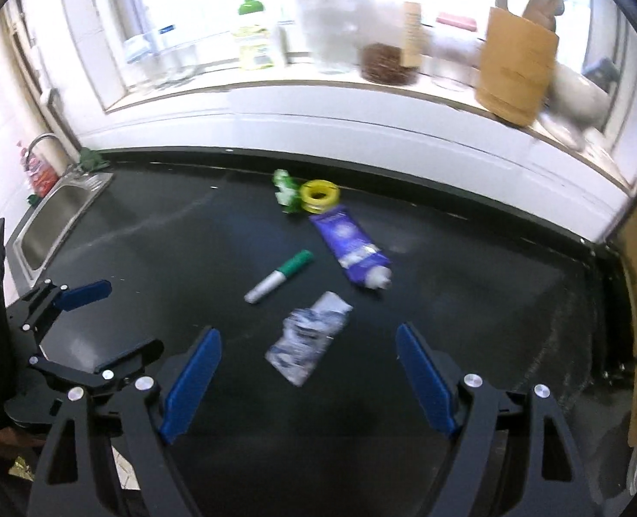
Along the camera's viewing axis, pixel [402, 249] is 35.4 centimeters out.
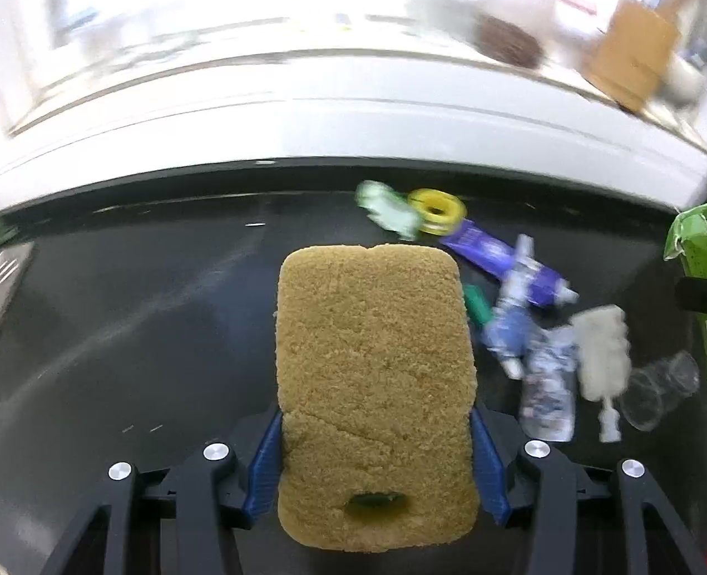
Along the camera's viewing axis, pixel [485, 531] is 19.6 centimeters out.
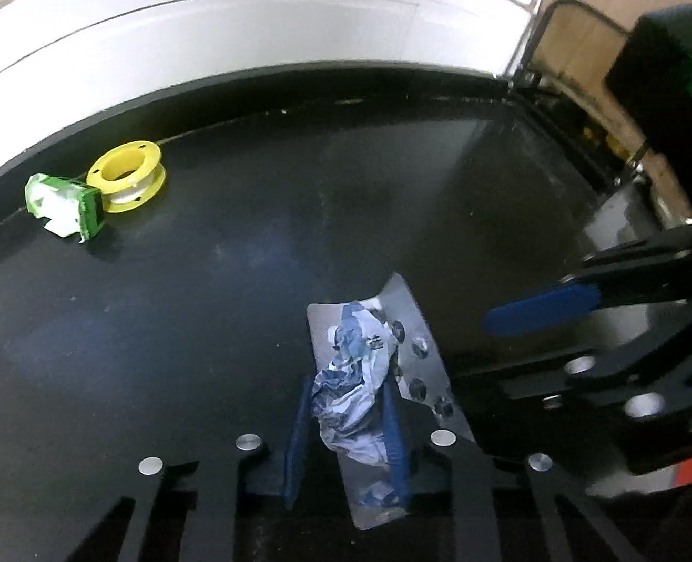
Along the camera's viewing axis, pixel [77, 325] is 12.8 centimeters out.
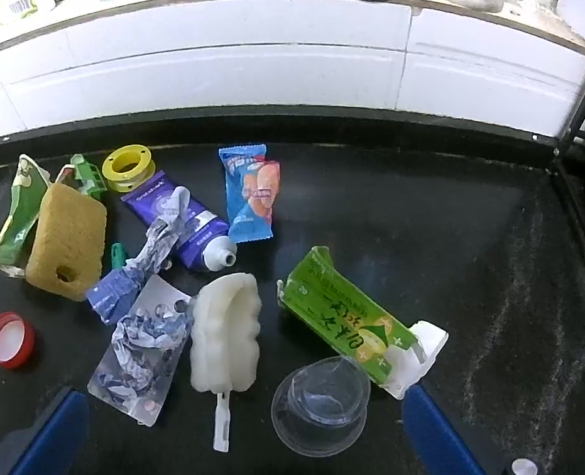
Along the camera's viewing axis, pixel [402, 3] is 30.0 centimeters out.
